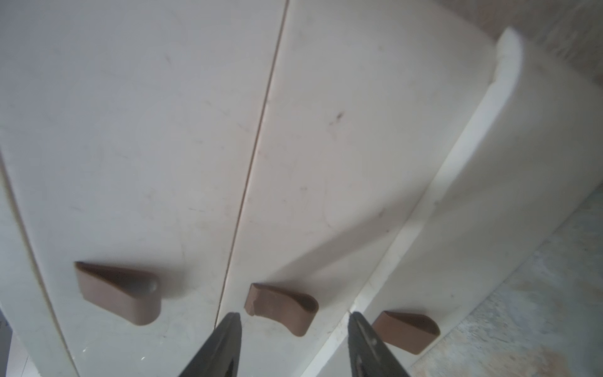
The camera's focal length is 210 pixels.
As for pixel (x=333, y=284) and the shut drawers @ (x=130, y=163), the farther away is pixel (x=333, y=284).
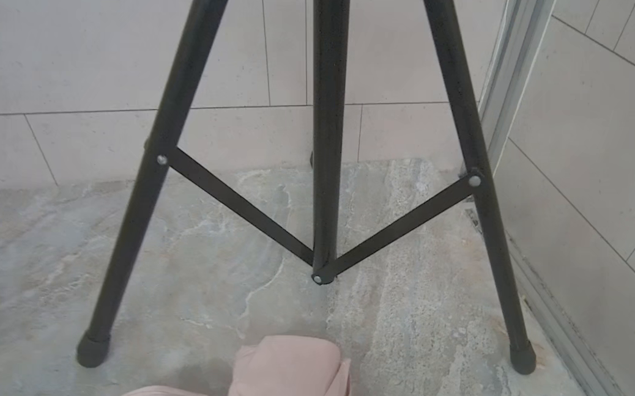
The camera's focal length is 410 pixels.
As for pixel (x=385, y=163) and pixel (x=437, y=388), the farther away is pixel (x=385, y=163).
